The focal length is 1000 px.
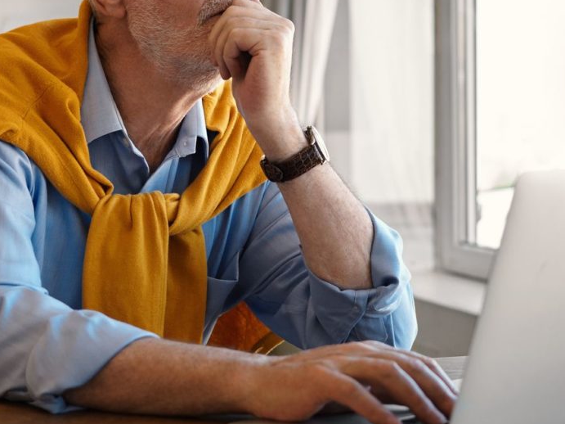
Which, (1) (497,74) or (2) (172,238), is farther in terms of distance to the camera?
(1) (497,74)

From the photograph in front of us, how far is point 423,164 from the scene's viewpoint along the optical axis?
3074 mm

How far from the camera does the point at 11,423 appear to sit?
3.02 feet

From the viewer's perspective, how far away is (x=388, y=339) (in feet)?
4.58

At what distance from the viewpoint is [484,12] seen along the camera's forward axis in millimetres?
2860

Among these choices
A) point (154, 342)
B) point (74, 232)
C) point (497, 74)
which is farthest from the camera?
point (497, 74)

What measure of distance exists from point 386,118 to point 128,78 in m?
1.75

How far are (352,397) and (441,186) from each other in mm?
2249

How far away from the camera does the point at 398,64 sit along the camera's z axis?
10.2 feet

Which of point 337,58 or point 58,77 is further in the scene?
point 337,58

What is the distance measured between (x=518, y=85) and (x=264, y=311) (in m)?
1.39

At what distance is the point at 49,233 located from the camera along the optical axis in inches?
54.5

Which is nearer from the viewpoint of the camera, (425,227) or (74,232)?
(74,232)

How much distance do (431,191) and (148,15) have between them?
1724mm

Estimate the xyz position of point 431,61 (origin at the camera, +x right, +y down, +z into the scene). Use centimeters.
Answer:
(45, -45, 302)

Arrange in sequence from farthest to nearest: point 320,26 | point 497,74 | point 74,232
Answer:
point 320,26, point 497,74, point 74,232

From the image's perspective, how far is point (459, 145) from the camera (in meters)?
2.97

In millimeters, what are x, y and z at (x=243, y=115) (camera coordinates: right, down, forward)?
(-54, -131, 1370)

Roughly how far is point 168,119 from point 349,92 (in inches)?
78.3

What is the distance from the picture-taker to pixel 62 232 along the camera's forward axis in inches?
54.8

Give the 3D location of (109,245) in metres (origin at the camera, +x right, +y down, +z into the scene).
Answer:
(-0.24, 0.05, 1.38)

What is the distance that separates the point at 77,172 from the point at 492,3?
1.80m

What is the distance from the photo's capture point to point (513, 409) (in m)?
0.75
